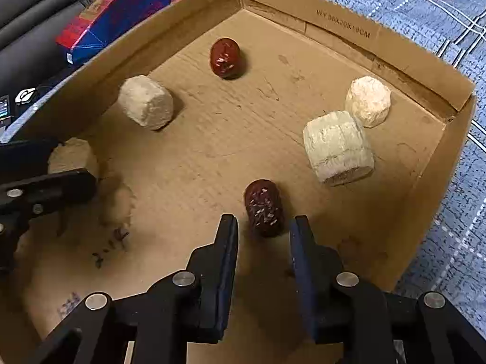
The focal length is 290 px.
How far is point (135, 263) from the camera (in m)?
0.132
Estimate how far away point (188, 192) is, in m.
0.151
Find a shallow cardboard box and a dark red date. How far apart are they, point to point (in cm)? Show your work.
Shallow cardboard box: pixel (360, 35), depth ~ 17.6 cm
Dark red date: pixel (264, 208), depth ~ 12.9 cm
Gap in the image plane ~ 12.1 cm
Depth gap = 17.6 - 12.9 = 4.7 cm
Straight-line distance = sqrt(gap in the image plane**2 + depth gap**2) = sqrt(12.1**2 + 4.7**2) = 13.0 cm
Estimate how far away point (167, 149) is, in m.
0.166
